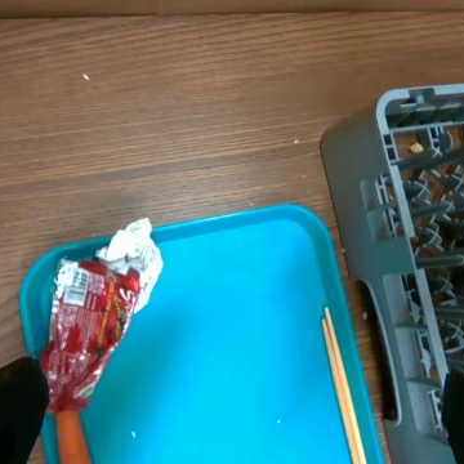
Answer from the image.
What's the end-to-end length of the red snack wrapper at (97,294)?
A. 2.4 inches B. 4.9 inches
B.
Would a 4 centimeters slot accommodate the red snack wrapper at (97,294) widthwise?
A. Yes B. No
B.
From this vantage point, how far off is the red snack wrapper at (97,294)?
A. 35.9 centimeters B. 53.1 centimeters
A.
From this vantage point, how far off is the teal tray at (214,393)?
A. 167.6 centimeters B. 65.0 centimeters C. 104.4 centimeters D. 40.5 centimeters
D.
